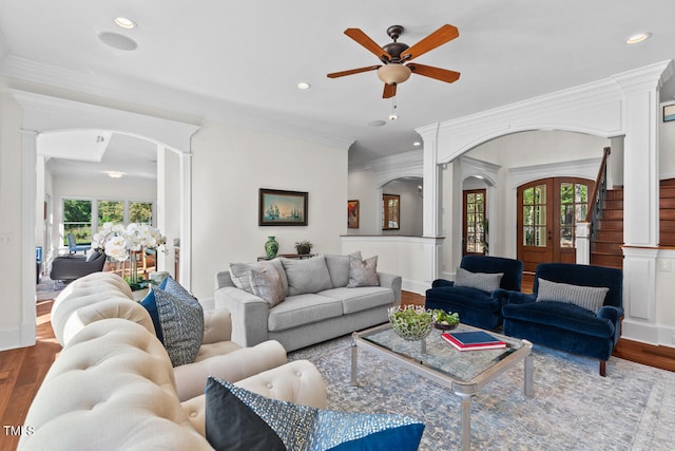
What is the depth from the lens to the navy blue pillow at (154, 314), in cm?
171.9
